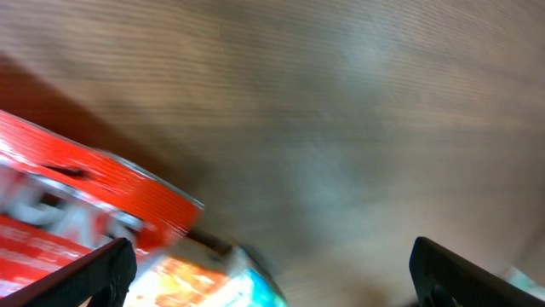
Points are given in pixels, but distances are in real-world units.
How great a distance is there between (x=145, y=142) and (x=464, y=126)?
10.95 inches

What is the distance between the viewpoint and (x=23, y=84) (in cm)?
10.5

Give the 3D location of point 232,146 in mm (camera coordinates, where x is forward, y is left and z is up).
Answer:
(160, 23, 5)

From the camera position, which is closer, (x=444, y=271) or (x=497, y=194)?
(x=444, y=271)

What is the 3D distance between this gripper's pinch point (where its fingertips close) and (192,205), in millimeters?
61

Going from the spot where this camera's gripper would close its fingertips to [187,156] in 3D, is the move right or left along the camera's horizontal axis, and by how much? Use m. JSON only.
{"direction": "left", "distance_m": 0.045}

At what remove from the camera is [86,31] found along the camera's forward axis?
106 millimetres

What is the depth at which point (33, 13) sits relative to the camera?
0.10 metres

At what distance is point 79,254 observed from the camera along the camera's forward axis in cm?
11.4

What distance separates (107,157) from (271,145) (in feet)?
0.29

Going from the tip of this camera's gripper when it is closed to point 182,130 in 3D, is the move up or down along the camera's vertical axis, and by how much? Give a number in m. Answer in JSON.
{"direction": "up", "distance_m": 0.046}

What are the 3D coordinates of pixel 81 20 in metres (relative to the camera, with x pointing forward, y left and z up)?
(0.103, 0.072, 0.050)

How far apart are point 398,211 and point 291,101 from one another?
19.7 centimetres

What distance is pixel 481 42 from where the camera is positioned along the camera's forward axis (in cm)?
21.2

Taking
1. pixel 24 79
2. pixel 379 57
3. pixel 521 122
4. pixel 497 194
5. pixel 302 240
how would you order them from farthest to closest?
pixel 497 194 → pixel 521 122 → pixel 302 240 → pixel 379 57 → pixel 24 79

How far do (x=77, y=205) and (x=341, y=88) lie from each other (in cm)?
15.1

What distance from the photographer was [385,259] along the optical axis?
334 millimetres

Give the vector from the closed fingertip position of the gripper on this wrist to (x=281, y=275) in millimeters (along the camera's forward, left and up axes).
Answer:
(155, -9, -76)

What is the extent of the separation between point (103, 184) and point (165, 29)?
70 millimetres

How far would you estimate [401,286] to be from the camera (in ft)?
1.34

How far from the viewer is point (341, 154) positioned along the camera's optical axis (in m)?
0.20

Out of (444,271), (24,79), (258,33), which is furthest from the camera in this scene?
(258,33)

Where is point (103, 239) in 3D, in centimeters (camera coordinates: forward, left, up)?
(12.3, 7.6, -3.8)

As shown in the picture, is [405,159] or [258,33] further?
[405,159]

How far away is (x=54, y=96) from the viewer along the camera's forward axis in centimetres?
11.1

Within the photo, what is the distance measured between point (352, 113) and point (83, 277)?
0.17 meters

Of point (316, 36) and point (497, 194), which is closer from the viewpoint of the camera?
point (316, 36)
